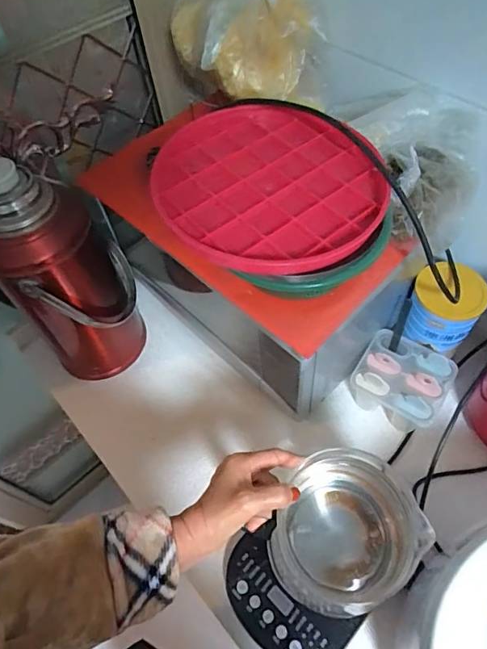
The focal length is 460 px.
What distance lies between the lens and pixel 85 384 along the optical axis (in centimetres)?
78.8

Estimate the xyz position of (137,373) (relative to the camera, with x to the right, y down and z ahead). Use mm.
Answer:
(-184, 84, 806)

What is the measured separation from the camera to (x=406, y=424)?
71.0cm

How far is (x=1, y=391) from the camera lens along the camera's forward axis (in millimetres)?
1644

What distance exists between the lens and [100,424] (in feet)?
2.489

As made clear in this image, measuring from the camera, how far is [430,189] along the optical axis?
0.553 metres

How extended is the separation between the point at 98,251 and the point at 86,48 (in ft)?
1.029

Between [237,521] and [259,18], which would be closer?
[237,521]

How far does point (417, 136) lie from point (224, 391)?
0.473 m

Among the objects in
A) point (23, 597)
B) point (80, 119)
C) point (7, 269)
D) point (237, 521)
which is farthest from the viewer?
point (80, 119)

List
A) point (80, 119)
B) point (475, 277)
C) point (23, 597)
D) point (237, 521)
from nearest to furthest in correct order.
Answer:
point (23, 597), point (237, 521), point (475, 277), point (80, 119)

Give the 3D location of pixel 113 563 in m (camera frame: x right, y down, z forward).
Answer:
(-0.109, 0.201, 0.399)

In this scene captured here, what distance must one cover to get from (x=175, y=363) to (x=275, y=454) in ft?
1.196

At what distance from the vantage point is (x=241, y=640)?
1.931 feet

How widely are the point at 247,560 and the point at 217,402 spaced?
0.234 m

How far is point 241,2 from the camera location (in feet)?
1.833

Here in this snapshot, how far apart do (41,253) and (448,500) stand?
0.632 metres

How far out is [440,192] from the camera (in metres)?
0.540

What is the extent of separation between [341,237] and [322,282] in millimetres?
48

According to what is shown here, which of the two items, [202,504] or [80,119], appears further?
[80,119]

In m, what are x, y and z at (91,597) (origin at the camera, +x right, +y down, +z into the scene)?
(-0.121, 0.218, 0.380)

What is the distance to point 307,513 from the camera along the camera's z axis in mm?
557

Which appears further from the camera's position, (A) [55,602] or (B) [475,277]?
(B) [475,277]
